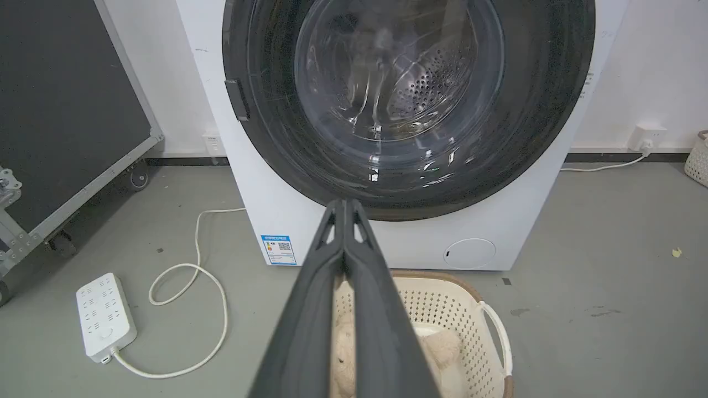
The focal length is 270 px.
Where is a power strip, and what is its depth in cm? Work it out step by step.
Position in the image: (109, 330)
Edge pixels: (81, 326), (129, 310)
Size in the image = √((129 - 81)² + (326 - 310)²) = 51 px
Real size ≈ 11.2 cm
Depth = focal length × real size / size in the image = 270 × 11.2 / 51 = 59.3 cm
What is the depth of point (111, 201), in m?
1.048
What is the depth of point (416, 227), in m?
0.578
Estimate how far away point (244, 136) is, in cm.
47.4
